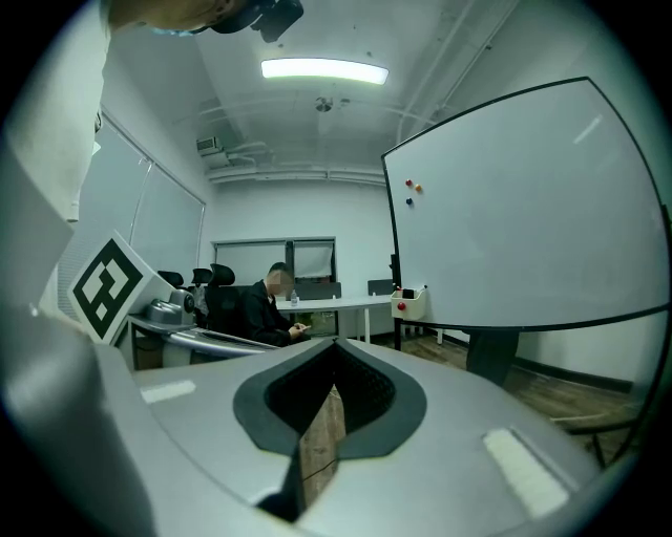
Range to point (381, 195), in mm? The camera is 2797 millimeters from point (381, 195).
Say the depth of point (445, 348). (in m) It's roughly 1.811 meters from the lens.
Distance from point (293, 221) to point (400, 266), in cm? I get 223.4 centimeters.
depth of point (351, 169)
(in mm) Roughly 2351 millimeters.
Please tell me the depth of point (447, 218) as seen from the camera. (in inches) Around 21.3 inches.
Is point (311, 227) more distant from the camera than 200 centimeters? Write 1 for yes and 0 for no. 1
